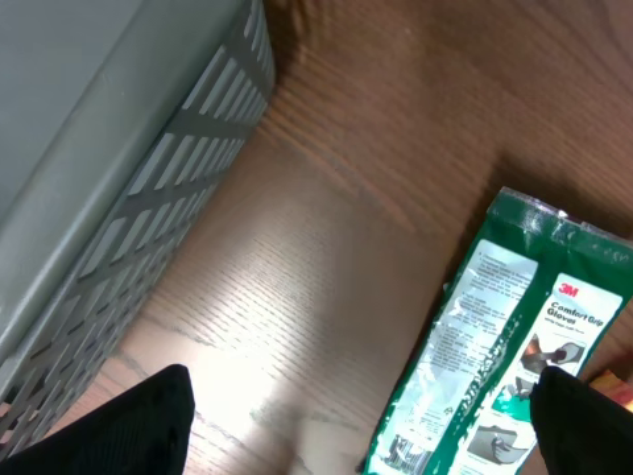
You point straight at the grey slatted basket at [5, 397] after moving 5 inches left and 2 inches down.
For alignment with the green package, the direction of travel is right.
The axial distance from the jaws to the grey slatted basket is 2 inches.
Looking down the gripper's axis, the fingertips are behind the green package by 9 inches.
